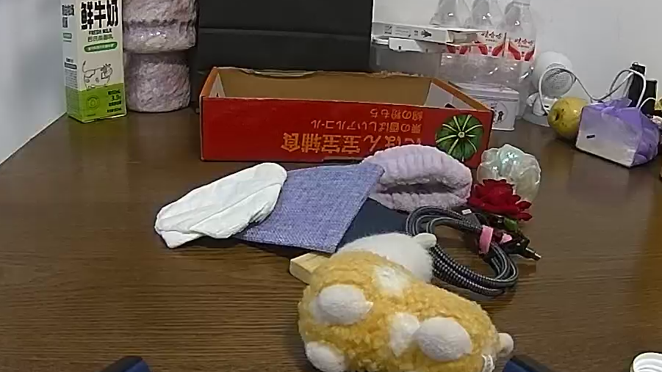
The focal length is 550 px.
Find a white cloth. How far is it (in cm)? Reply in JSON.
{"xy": [241, 198], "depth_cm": 42.1}
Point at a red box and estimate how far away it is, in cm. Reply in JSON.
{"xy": [257, 115], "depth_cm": 56.7}
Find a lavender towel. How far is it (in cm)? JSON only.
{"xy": [319, 205], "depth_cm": 40.9}
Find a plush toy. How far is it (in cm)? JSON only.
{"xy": [372, 307], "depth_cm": 25.9}
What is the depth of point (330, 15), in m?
0.760
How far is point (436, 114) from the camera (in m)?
0.593
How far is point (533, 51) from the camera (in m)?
0.873
